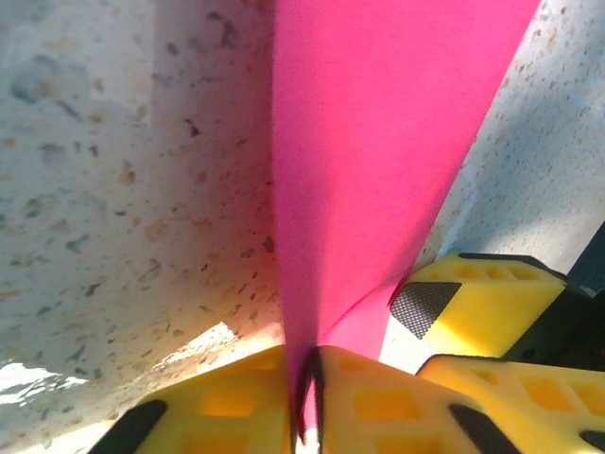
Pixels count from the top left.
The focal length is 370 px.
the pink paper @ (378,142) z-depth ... 9.0 centimeters.
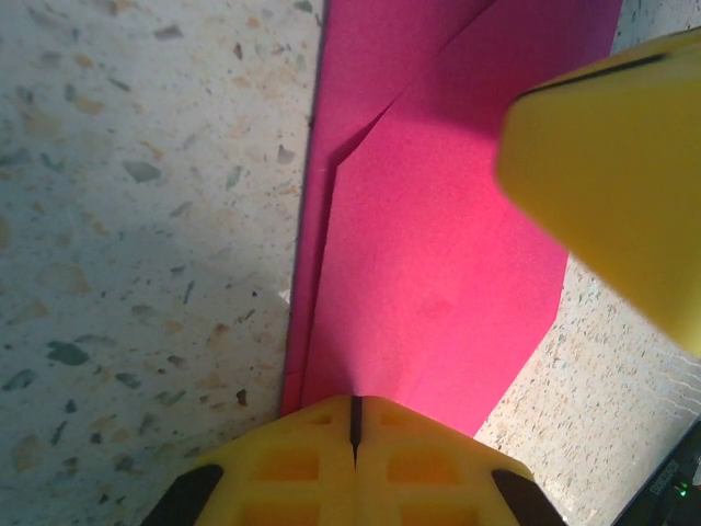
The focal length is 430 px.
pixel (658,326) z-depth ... 5.4 centimeters.
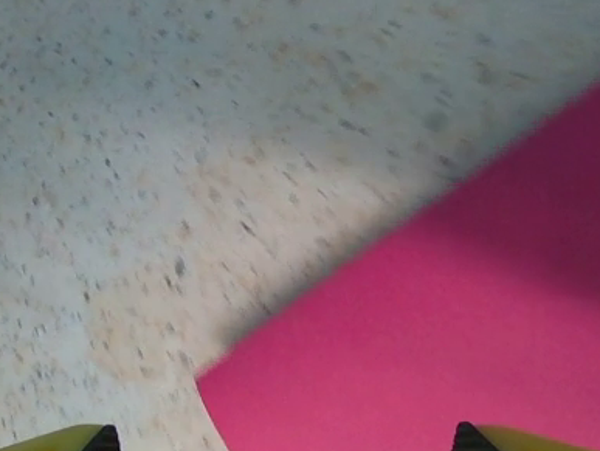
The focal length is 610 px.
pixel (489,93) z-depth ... 13.8 centimeters.
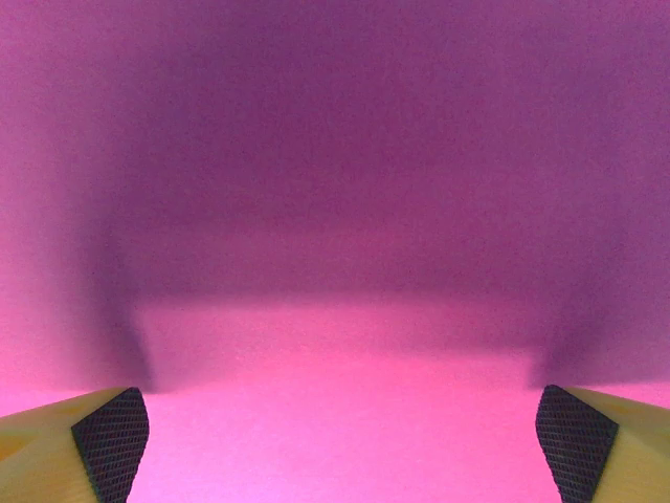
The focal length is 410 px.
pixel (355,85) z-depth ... 7.7 centimeters.
